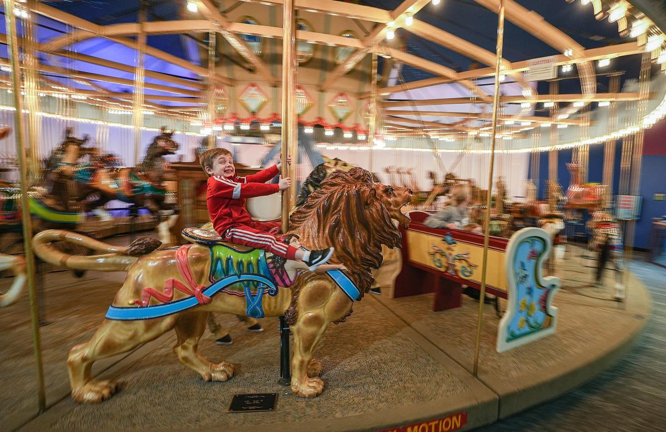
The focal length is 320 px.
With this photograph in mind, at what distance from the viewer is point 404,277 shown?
13.5 feet

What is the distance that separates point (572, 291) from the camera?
4.52 m

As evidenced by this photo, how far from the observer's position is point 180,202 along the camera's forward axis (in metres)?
4.42

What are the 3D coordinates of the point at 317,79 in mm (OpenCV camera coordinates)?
(-371, -3336, 7734)

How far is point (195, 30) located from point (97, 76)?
12.7 ft

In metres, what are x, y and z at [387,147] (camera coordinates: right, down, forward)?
(1.66, -2.10, 9.68)

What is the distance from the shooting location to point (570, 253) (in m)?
7.50

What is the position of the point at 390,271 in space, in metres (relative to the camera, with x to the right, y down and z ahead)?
(1.00, 0.96, 5.50)

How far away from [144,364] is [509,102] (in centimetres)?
949

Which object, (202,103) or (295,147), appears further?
(202,103)

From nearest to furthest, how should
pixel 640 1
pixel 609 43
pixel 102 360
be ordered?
pixel 102 360, pixel 640 1, pixel 609 43

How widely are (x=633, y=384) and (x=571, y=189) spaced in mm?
3614

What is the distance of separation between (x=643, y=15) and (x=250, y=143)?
6.61 m

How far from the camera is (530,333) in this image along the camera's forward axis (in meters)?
2.85

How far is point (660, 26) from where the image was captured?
3.14 meters

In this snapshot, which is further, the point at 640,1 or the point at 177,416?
the point at 640,1

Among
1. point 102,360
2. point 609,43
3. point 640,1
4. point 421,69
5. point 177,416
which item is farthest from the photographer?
point 421,69

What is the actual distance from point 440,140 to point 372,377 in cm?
904

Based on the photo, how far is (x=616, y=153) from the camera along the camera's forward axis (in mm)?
9109

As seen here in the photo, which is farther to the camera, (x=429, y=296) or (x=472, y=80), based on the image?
(x=472, y=80)

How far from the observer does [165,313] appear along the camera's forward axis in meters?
1.80

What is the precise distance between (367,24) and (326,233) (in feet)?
19.6

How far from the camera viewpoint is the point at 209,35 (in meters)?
6.25
